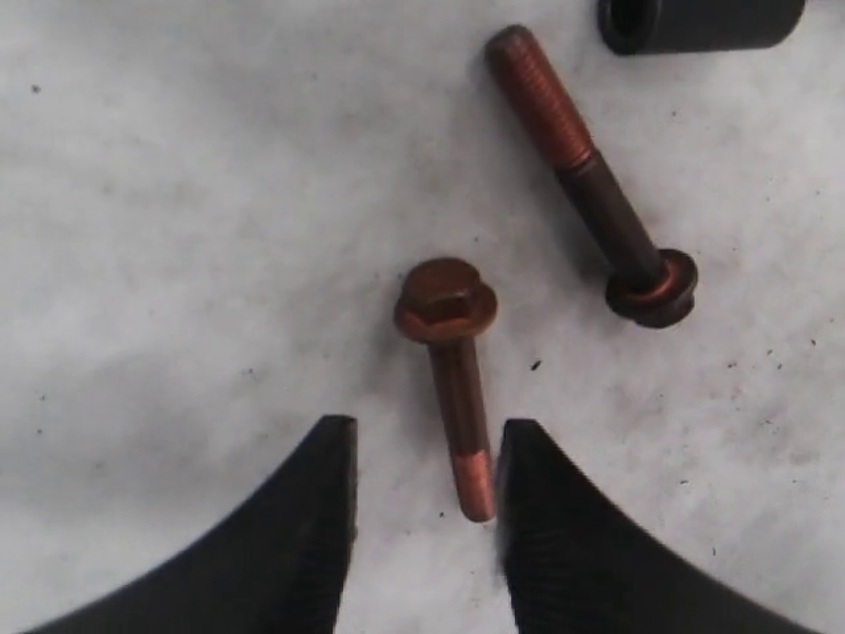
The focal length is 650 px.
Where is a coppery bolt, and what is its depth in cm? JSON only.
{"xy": [449, 369], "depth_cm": 13.9}
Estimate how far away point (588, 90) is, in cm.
13.4
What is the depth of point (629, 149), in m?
0.144
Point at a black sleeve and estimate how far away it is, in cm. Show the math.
Position in the image: (701, 20)
Edge pixels: (598, 27), (795, 27)
Size in the image = 795 - 598 = 197 px
True size ≈ 3.7 cm
Distance = focal length · true size / size in the image = 650 · 3.7 / 197 = 12.2 cm
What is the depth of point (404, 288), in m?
0.134
